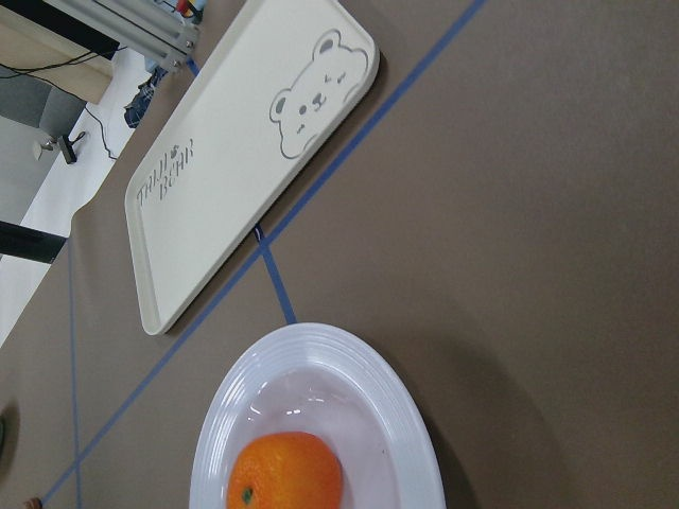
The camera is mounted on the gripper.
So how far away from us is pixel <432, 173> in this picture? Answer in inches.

Pixel <432, 173> has a depth from the camera of 13.1 in.

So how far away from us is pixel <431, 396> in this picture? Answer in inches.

Pixel <431, 396> has a depth from the camera of 11.5 in.

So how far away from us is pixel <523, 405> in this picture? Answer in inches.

Pixel <523, 405> has a depth from the camera of 10.0 in.

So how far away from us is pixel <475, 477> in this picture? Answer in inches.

Pixel <475, 477> has a depth from the camera of 10.3 in.

